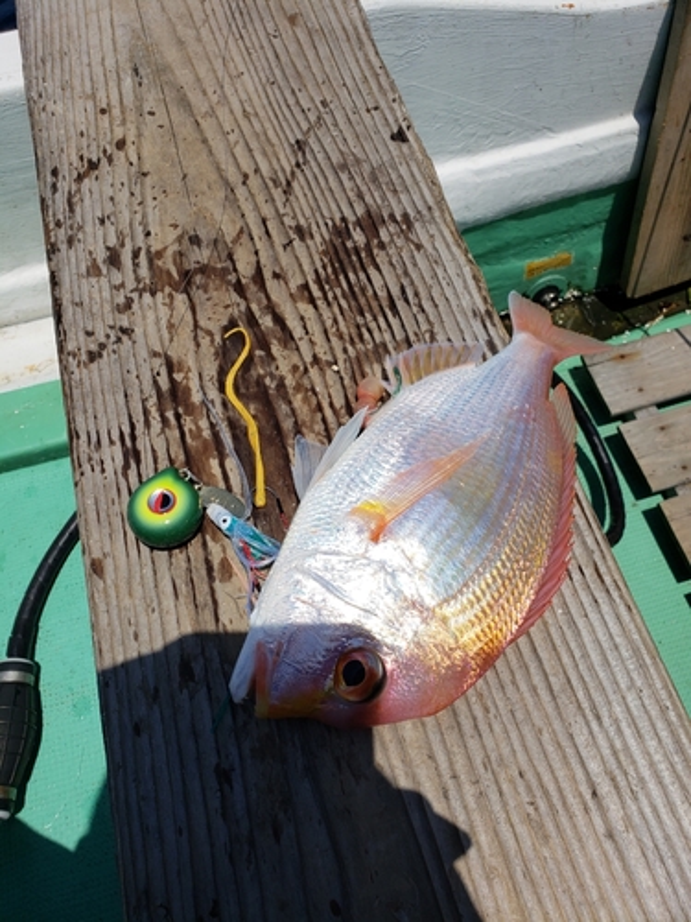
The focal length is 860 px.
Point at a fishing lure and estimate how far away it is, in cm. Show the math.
Location: (247, 417)
Opposite edges: (231, 330), (262, 506)
Span in the image = √((262 − 231)² + (506 − 330)²) = 179 px
Real span ≈ 9.5 cm
Distance from the camera = focal length × real span / span in the image = 860 × 9.5 / 179 = 45.6 cm
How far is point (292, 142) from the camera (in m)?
0.55
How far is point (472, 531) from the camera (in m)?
0.42
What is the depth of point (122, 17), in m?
0.60
